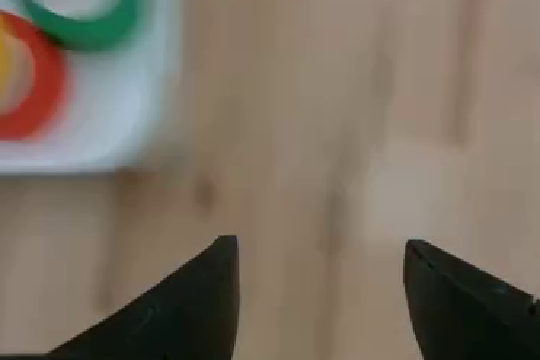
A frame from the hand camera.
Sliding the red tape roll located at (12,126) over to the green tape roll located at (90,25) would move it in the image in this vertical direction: up.
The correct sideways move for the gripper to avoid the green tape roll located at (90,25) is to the right.
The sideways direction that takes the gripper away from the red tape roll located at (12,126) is right.
